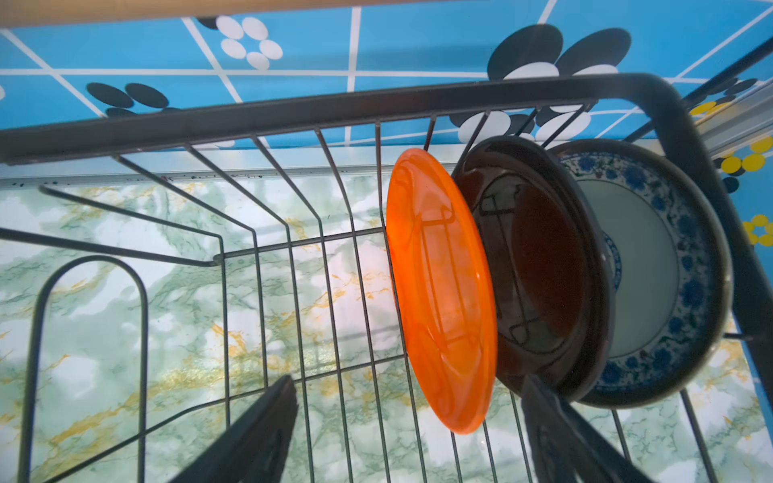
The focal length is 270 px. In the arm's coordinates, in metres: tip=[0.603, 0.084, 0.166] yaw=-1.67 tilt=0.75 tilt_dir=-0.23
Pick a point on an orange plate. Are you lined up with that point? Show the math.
Orange plate: at (452, 374)
Spot straight below the gripper: (382, 347)
Gap right in the image ~ 0.035 m
Gap up in the image ~ -0.005 m
Image right, in the arm's axes = (cos(yaw), sin(yaw)) = (cos(-1.67), sin(-1.67)) = (-0.099, -0.995)
Image up, in the arm's axes = (-sin(yaw), cos(yaw)) = (0.995, -0.099)
Move = gap right * image right + gap up * image up = 0.035 * (-0.099, -0.995) + (-0.005) * (0.995, -0.099) = (-0.008, -0.034) m
New position = tip + move = (0.603, 0.084) + (-0.008, -0.034) = (0.595, 0.050) m
Distance to move = sqrt((-0.008)**2 + (-0.034)**2) = 0.035 m
Lined up (within 0.02 m)? 0.035 >= 0.02, so no
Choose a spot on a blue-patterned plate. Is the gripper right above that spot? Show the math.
Blue-patterned plate: at (664, 235)
Spot straight below the gripper: (382, 347)
Gap right in the image ~ 0.134 m
Gap up in the image ~ 0.062 m
Image right, in the arm's axes = (cos(yaw), sin(yaw)) = (cos(-1.67), sin(-1.67)) = (-0.099, -0.995)
Image up, in the arm's axes = (-sin(yaw), cos(yaw)) = (0.995, -0.099)
Move = gap right * image right + gap up * image up = 0.134 * (-0.099, -0.995) + 0.062 * (0.995, -0.099) = (0.048, -0.139) m
New position = tip + move = (0.603, 0.084) + (0.048, -0.139) = (0.651, -0.055) m
Distance to move = sqrt(0.048**2 + (-0.139)**2) = 0.147 m
Lined up (within 0.02 m)? 0.147 >= 0.02, so no
